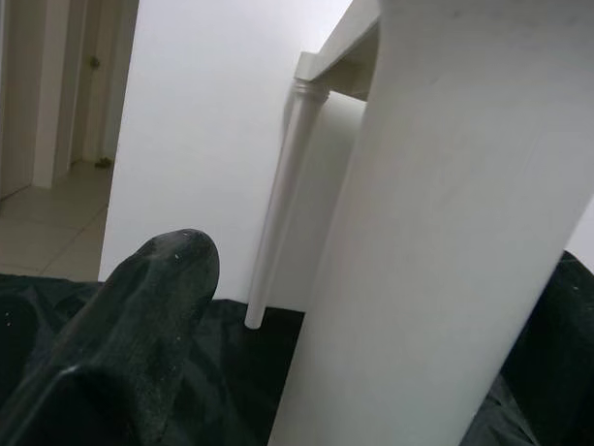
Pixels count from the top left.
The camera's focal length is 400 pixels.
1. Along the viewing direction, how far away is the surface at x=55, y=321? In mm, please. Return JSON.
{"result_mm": 500}
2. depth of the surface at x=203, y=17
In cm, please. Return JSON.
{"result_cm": 48.3}
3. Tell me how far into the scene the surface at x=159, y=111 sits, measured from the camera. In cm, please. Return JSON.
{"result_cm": 50.4}
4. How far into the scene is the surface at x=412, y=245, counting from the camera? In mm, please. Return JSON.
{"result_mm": 63}
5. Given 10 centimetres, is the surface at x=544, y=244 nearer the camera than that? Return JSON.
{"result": true}
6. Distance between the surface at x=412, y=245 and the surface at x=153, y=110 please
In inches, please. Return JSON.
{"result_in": 19.9}
